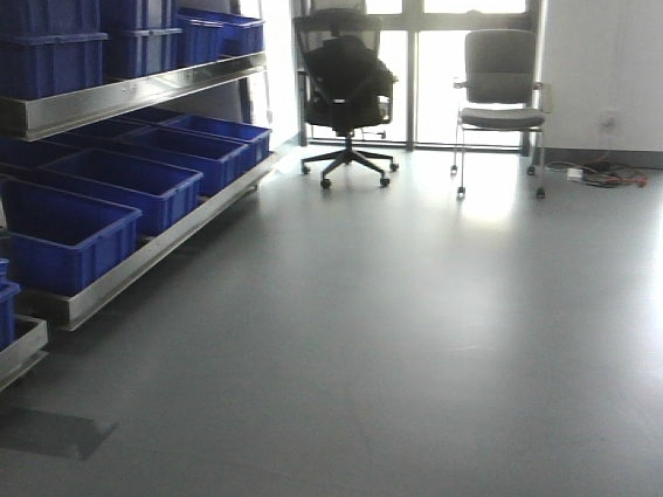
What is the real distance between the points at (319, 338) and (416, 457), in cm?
61.1
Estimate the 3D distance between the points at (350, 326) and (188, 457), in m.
0.738
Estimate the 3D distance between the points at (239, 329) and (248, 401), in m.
0.402
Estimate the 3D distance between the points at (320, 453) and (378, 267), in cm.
113.1
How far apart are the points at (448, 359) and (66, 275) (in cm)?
115.8
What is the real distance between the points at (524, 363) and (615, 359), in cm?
29.0
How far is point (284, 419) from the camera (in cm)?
148.4
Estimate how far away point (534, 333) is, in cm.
185.7
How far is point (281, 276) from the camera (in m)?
2.311
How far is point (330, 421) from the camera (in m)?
1.478
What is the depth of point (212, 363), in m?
1.704
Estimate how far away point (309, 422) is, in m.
1.473
